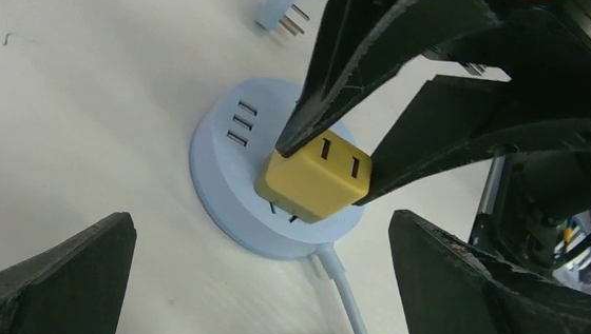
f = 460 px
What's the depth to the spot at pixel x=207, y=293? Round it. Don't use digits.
Twenty-three centimetres
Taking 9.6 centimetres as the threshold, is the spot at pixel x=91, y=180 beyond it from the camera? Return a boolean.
True
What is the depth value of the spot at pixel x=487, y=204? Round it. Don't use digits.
Forty-one centimetres
